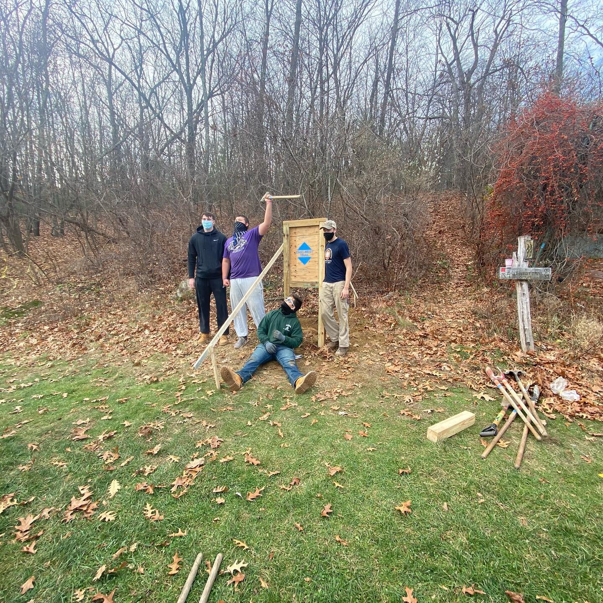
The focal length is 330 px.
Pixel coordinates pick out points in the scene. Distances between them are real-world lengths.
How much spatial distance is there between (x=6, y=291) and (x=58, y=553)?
11572mm

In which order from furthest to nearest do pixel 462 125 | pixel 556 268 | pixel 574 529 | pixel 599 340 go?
pixel 462 125 > pixel 556 268 > pixel 599 340 > pixel 574 529

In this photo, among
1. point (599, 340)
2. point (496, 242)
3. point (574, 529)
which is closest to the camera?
point (574, 529)

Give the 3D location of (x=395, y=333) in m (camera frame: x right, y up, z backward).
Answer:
(1.93, -0.65, -6.72)

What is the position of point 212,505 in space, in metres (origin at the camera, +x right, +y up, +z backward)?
(-0.78, -1.78, -2.86)

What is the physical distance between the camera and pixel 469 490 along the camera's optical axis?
9.48 ft

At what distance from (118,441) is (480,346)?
5.67m

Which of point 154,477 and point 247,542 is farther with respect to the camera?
point 154,477

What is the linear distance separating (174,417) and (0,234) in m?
14.0

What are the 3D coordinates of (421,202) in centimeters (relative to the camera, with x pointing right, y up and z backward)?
(348, 288, -951)

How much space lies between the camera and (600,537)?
242 centimetres

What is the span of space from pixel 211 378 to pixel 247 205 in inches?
297

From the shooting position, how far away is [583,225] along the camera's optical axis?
6922mm

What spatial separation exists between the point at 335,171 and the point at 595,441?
7992 mm

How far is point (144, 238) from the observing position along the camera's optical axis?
36.5ft

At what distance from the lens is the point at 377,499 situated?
2836mm

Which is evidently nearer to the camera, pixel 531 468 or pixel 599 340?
pixel 531 468

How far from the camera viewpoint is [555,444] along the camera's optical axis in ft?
11.2

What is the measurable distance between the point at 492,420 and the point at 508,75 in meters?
14.5

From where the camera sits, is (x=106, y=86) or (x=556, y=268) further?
(x=106, y=86)

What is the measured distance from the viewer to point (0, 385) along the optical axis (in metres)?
5.50

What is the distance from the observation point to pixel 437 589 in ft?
7.00

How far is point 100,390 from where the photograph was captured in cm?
512
